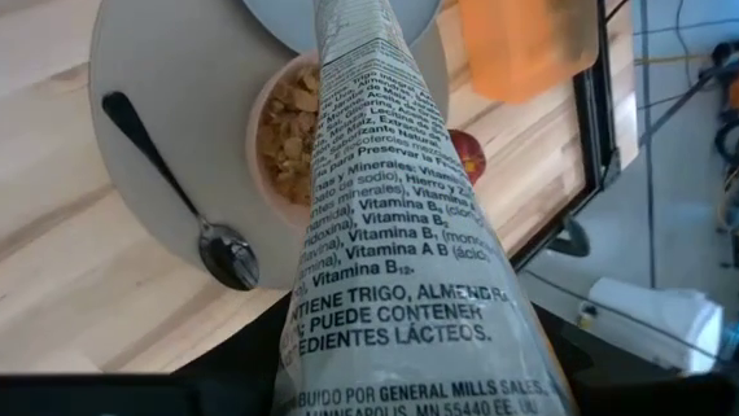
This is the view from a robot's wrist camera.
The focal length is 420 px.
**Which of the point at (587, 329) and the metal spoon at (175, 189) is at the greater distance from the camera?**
The point at (587, 329).

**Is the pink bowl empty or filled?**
Filled with flakes

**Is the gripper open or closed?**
It is partly open, with a printed bag between its jaws.

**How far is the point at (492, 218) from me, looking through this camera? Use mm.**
632 millimeters.

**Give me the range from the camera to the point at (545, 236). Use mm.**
706 millimeters.

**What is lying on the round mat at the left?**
It is a spoon with a dark handle.

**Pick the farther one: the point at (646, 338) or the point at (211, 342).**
The point at (646, 338).

